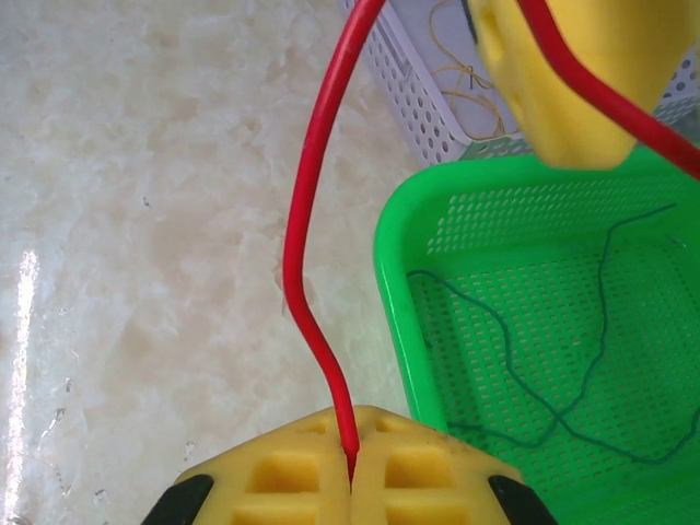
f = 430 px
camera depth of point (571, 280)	0.372 m
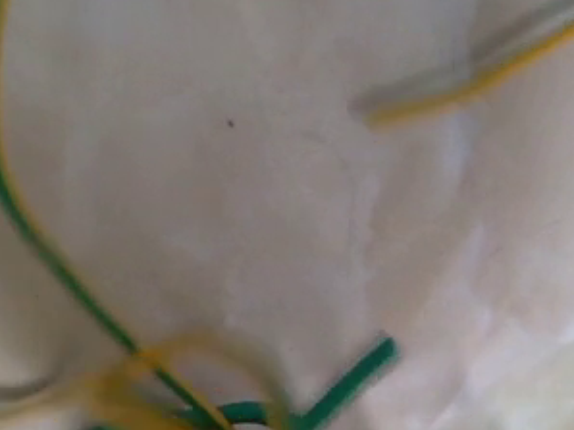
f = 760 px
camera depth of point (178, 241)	0.089 m
